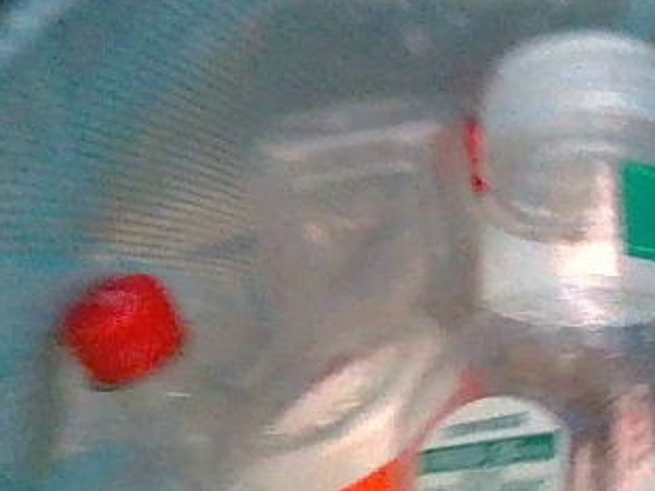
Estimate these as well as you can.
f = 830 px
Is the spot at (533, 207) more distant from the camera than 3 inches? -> Yep.
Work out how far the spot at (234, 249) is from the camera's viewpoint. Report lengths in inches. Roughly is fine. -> Around 11 inches.
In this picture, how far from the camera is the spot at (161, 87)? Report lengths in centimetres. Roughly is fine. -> Around 23 centimetres.
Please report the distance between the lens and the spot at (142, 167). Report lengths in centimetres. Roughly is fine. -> Around 24 centimetres.
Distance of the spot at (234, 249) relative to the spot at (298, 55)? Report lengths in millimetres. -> Around 70 millimetres.
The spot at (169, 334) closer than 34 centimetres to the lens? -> Yep.
